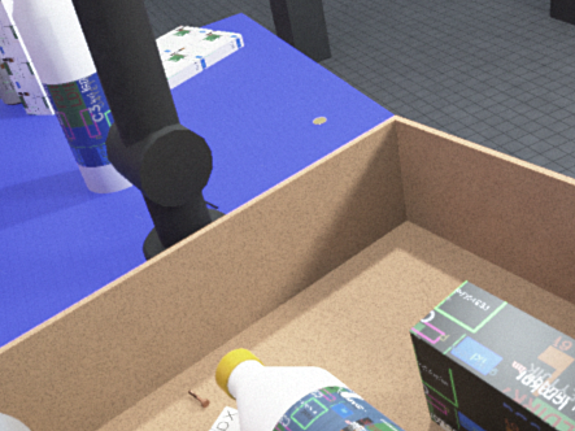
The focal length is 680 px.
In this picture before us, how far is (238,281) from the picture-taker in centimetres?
59.4

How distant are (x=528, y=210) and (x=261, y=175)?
366mm

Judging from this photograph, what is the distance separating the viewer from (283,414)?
353 mm

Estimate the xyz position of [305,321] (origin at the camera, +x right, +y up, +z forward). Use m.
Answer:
(0.016, -0.096, 0.614)

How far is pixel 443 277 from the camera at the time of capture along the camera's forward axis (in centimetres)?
62.6

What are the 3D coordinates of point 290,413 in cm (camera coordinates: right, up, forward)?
(0.1, -10.3, 35.2)

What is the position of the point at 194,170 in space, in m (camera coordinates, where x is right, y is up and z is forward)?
(-0.087, 0.041, 0.637)

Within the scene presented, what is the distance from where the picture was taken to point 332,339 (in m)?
0.590

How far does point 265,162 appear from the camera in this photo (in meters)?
0.865

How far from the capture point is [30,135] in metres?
1.084

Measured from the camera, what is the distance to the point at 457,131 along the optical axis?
212.9 cm

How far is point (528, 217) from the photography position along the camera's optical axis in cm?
56.1

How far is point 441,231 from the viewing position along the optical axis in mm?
666
